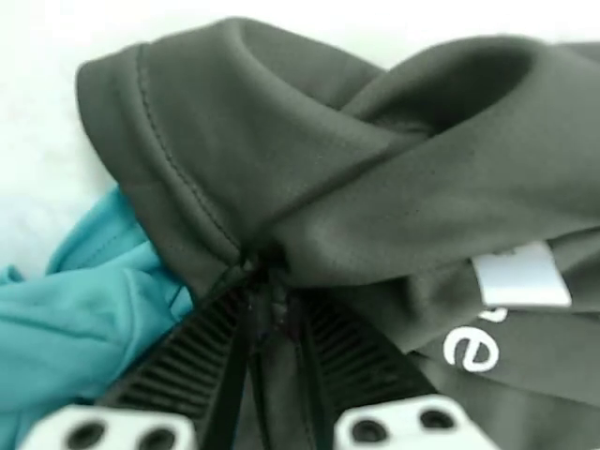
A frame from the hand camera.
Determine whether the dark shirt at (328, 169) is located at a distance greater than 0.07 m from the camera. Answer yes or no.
yes
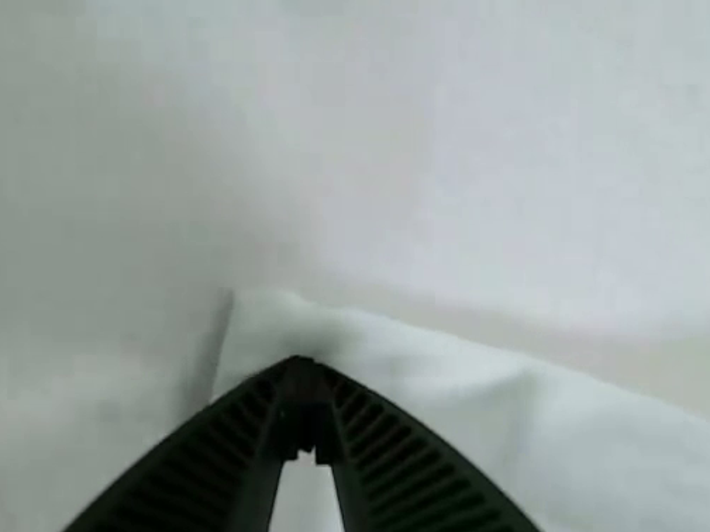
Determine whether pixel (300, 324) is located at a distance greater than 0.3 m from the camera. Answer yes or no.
no
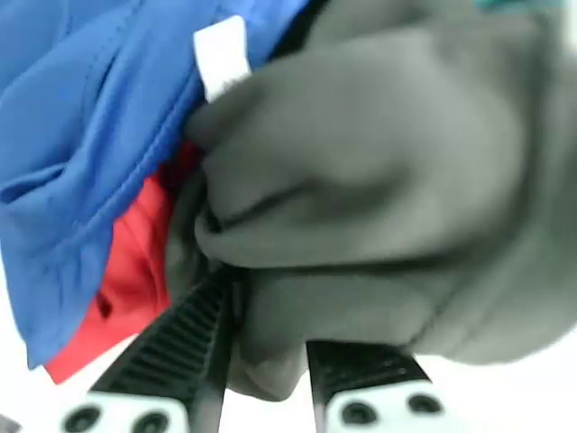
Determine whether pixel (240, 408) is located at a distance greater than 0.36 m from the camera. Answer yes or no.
no
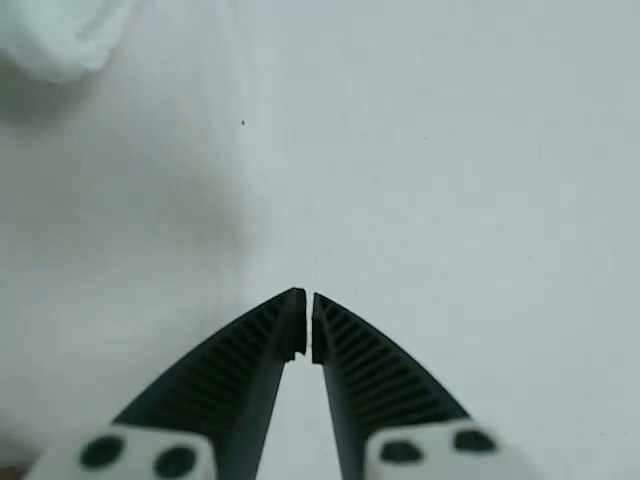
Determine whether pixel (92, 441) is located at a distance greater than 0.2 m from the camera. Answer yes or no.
no
